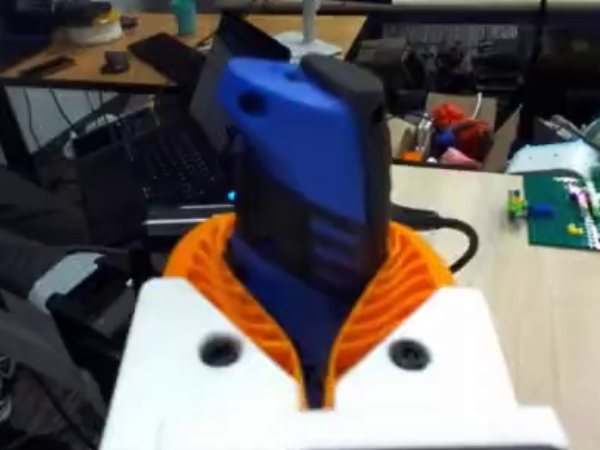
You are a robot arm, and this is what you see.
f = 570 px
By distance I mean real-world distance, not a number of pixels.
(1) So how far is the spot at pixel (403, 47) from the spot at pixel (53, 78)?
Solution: 1.60 m
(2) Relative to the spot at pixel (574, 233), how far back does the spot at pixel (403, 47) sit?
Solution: 1.86 m
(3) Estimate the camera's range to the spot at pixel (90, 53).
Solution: 1.72 m
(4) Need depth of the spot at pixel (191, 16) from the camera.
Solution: 1.76 m
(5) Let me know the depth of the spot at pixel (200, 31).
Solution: 1.77 m
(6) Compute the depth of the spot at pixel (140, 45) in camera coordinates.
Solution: 1.69 m
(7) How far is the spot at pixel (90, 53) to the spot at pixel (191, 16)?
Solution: 0.33 m
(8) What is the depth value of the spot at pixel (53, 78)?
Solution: 1.57 m
